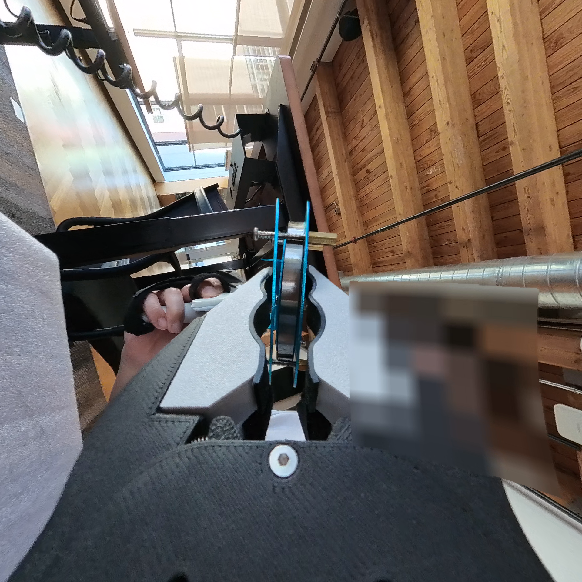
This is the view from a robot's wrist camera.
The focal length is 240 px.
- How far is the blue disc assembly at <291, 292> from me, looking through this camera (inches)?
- Looks like 4.5 inches.
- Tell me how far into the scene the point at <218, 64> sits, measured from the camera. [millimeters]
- Somewhere near 3768 millimeters.
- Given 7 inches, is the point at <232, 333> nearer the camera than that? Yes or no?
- Yes.
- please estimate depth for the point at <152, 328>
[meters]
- Estimated at 0.251 meters.
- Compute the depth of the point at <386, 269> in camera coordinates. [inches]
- Maybe 150.6 inches.
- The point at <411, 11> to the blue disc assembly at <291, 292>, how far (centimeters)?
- Best guess: 406.6 centimeters.
